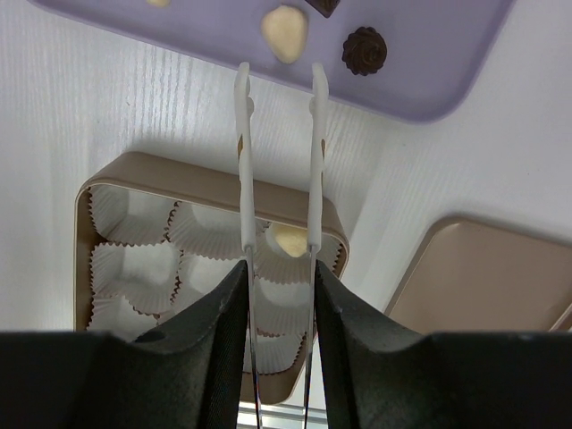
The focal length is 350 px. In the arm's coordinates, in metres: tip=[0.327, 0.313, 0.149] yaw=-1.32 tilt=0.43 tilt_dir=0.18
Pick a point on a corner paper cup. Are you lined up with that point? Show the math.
Corner paper cup: pixel (128, 216)
Where the gripper would land: (275, 168)
Offset right in the picture: about -0.119 m
Offset up in the picture: about -0.037 m
Picture right, in the arm's axes = (cos(yaw), sin(yaw)) = (cos(-1.32), sin(-1.32)) = (0.248, -0.969)
Picture up, in the arm's axes = (-sin(yaw), cos(yaw)) = (0.969, 0.248)
Move = offset right * picture right + offset up * picture up = -0.119 * (0.248, -0.969) + (-0.037) * (0.969, 0.248) = (-0.065, 0.106) m
New position = tip + move = (0.327, 0.313) + (-0.065, 0.106) = (0.262, 0.419) m
Length of the move = sqrt((-0.065)^2 + 0.106^2) = 0.124 m
Lined up (within 0.02 m)? 0.124 >= 0.02, so no
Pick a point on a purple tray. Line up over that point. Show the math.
Purple tray: pixel (440, 39)
Where the gripper would land: (275, 168)
Offset right in the picture: about 0.113 m
Offset up in the picture: about 0.091 m
Picture right, in the arm's axes = (cos(yaw), sin(yaw)) = (cos(-1.32), sin(-1.32)) = (0.248, -0.969)
Picture up, in the arm's axes = (-sin(yaw), cos(yaw)) = (0.969, 0.248)
Move = offset right * picture right + offset up * picture up = 0.113 * (0.248, -0.969) + 0.091 * (0.969, 0.248) = (0.116, -0.087) m
New position = tip + move = (0.327, 0.313) + (0.116, -0.087) = (0.443, 0.226) m
Length of the move = sqrt(0.116^2 + (-0.087)^2) = 0.145 m
Already lined up (within 0.02 m)? 0.145 >= 0.02, so no
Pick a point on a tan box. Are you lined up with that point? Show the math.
Tan box: pixel (138, 172)
Where the gripper would land: (275, 168)
Offset right in the picture: about -0.091 m
Offset up in the picture: about 0.011 m
Picture right, in the arm's axes = (cos(yaw), sin(yaw)) = (cos(-1.32), sin(-1.32)) = (0.248, -0.969)
Picture up, in the arm's axes = (-sin(yaw), cos(yaw)) = (0.969, 0.248)
Move = offset right * picture right + offset up * picture up = -0.091 * (0.248, -0.969) + 0.011 * (0.969, 0.248) = (-0.012, 0.091) m
New position = tip + move = (0.327, 0.313) + (-0.012, 0.091) = (0.315, 0.404) m
Length of the move = sqrt((-0.012)^2 + 0.091^2) = 0.092 m
Lined up (within 0.02 m)? 0.092 >= 0.02, so no
